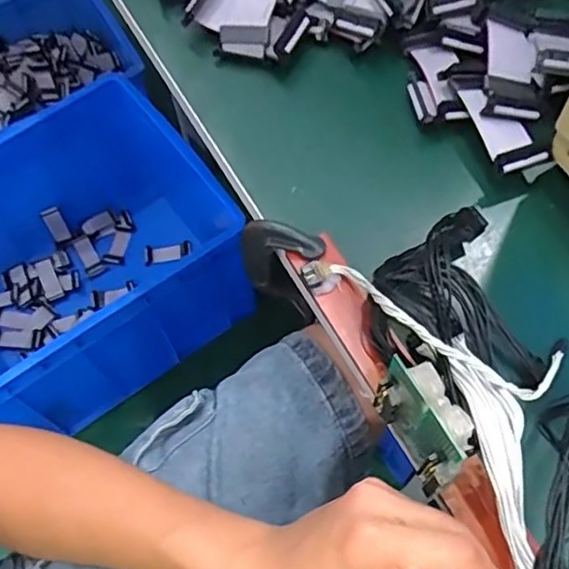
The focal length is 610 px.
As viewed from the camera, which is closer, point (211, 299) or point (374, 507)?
point (374, 507)

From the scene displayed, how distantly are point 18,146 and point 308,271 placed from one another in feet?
3.188

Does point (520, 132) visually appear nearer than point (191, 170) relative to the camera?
Yes

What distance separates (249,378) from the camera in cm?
46.8

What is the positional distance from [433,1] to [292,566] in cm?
40.9

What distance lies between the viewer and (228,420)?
44.6cm

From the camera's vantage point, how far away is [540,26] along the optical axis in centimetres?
49.9

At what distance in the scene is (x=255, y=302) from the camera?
3.819 ft

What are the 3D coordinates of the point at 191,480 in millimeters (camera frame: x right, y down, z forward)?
(-67, 143, 426)

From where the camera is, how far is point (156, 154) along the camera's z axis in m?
1.317

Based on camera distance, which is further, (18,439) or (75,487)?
(18,439)

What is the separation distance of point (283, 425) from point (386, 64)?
28.6cm

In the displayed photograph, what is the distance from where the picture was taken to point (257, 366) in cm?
47.6

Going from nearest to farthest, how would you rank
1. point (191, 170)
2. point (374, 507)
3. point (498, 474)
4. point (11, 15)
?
point (374, 507) → point (498, 474) → point (191, 170) → point (11, 15)

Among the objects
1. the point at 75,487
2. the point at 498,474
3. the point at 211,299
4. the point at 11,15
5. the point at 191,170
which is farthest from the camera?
the point at 11,15

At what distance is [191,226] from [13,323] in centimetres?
41.8

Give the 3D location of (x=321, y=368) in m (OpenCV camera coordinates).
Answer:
(0.027, 0.064, 0.444)

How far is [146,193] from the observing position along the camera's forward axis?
4.599 feet

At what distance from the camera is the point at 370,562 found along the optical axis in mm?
264

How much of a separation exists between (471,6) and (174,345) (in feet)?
2.590

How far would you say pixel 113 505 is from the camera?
35.3cm

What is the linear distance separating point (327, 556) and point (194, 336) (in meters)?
0.896

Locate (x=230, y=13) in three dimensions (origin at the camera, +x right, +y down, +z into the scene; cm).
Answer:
(-4.1, -20.0, 51.0)
